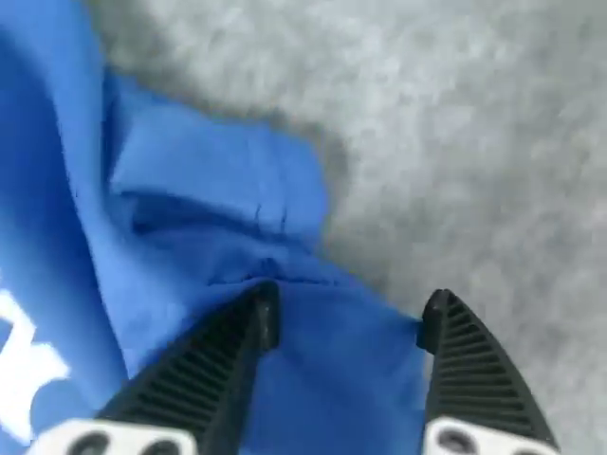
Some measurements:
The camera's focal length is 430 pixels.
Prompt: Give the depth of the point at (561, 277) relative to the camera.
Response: approx. 14.2 centimeters

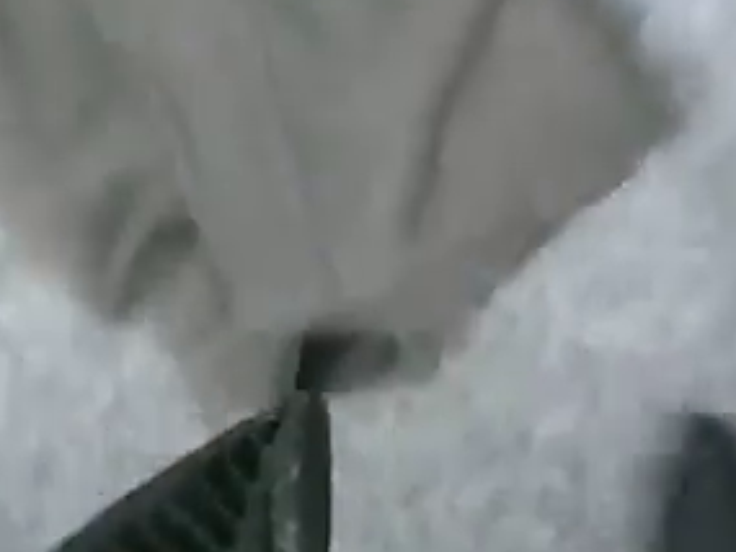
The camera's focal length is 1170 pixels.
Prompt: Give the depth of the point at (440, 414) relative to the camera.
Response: approx. 25.9 centimeters

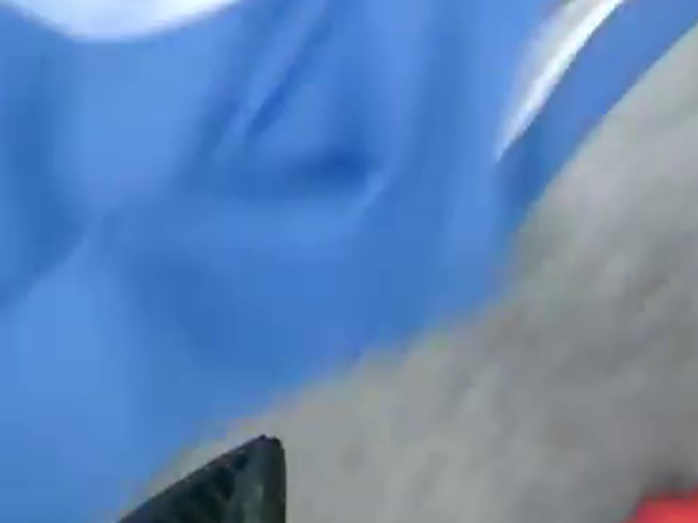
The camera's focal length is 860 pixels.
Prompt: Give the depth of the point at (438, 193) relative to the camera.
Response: approx. 18.8 centimeters

